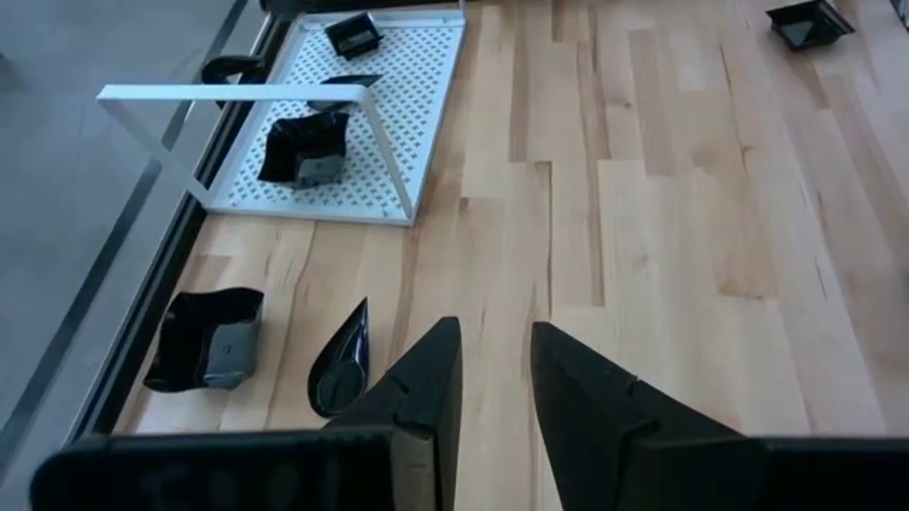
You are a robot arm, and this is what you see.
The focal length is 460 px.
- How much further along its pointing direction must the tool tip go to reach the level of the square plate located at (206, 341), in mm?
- 259 millimeters
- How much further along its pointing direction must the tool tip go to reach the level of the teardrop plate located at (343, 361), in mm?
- 224 millimeters
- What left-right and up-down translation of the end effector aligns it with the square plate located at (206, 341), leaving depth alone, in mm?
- left: 235 millimeters / down: 151 millimeters
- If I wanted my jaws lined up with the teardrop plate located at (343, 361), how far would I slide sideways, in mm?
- left: 104 millimeters
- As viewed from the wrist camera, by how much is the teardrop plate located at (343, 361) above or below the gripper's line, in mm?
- down: 148 millimeters
